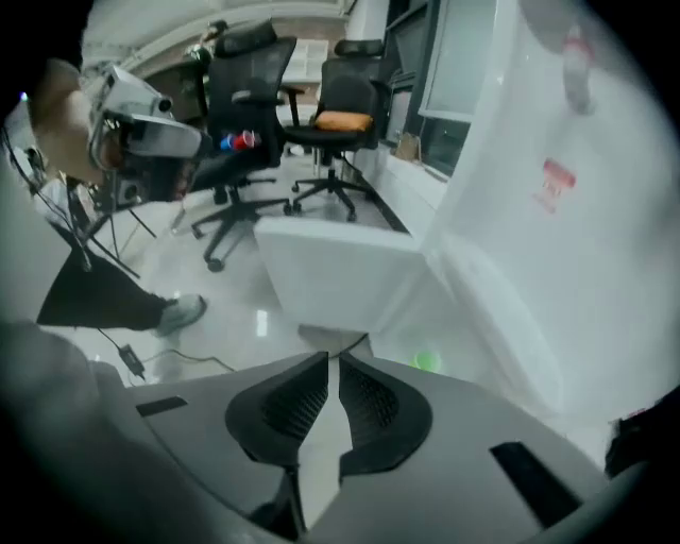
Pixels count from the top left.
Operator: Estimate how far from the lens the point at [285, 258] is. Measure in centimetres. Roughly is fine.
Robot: Looks like 28 centimetres.
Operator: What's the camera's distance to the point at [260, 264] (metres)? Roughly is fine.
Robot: That's 0.68 metres.
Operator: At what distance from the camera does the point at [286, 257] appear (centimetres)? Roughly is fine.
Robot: Roughly 28 centimetres.
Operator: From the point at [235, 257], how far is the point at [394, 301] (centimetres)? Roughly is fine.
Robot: approx 73 centimetres
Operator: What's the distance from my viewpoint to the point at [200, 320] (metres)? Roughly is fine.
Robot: The camera is 0.48 metres from the point at [200, 320].
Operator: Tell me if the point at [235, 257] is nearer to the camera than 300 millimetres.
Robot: no
